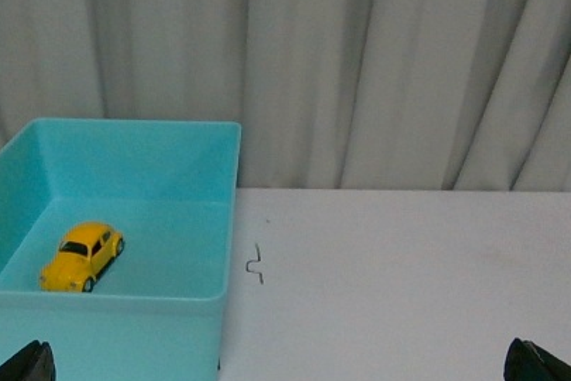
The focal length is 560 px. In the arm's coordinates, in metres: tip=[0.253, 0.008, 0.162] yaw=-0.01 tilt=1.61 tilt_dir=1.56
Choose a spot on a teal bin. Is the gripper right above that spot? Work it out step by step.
Teal bin: pixel (193, 302)
Going straight down, the gripper lands: below the image
Error right in the image ≈ -0.022 m
Error up in the image ≈ 0.213 m
Image right, in the arm's axes = (cos(yaw), sin(yaw)) = (cos(-0.01), sin(-0.01)) = (1.000, -0.010)
Image up, in the arm's axes = (-sin(yaw), cos(yaw)) = (0.010, 1.000)
Move = error right × image right + error up × image up = -0.022 × (1.000, -0.010) + 0.213 × (0.010, 1.000) = (-0.020, 0.213) m
New position = tip + move = (0.253, 0.008) + (-0.020, 0.213) = (0.233, 0.221) m
Distance to move = √((-0.020)² + 0.213²) = 0.214 m
Lined up (within 0.02 m)? 0.214 ≥ 0.02, so no
